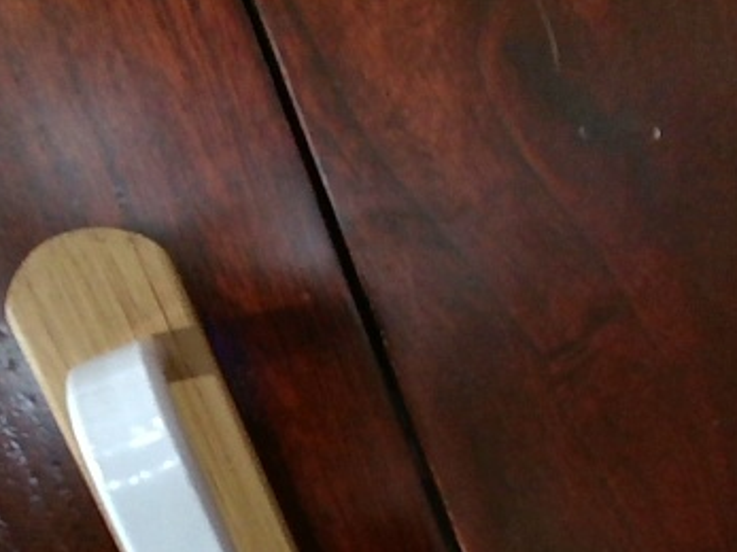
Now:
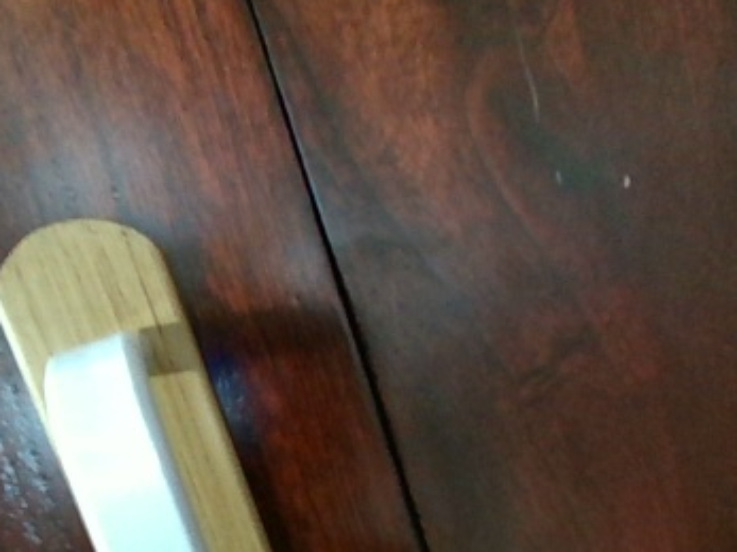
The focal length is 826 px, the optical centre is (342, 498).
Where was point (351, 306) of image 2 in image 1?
[362, 290]
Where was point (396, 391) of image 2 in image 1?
[416, 375]
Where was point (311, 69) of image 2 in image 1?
[308, 26]
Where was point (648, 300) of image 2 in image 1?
[684, 262]
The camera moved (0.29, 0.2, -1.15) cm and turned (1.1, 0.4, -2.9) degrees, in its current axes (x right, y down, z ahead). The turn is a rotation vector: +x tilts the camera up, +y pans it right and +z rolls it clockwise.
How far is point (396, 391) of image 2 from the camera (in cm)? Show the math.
In image 1: (416, 375)
Lens distortion: small
Without the rotation = (416, 375) rotated by (-1.1, -0.4, 2.9) degrees = (416, 395)
Parallax in x = 416 - 396 = 20 px
Pixels from centre = 416 - 342 = 74 px
Depth = (focal length * move right - pixels from centre * move ahead) / parallax = (826 * 0.29 - 74 * (-1.15)) / 20 = (239.54 - (-85.1)) / 20 = 324.64 / 20 = 16.2 cm
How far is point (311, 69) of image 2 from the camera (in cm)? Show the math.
In image 1: (308, 26)
Lens distortion: small
Without the rotation = (308, 26) rotated by (-1.1, -0.4, 2.9) degrees = (326, 45)
Parallax in y = 45 - 69 = -24 px
Pixels from centre = 45 - 498 = -453 px
Depth = (focal length * move down - pixels from centre * move ahead) / parallax = (826 * 0.2 - (-453) * (-1.15)) / (-24) = (165.2 - 520.95) / (-24) = -355.75 / (-24) = 14.8 cm
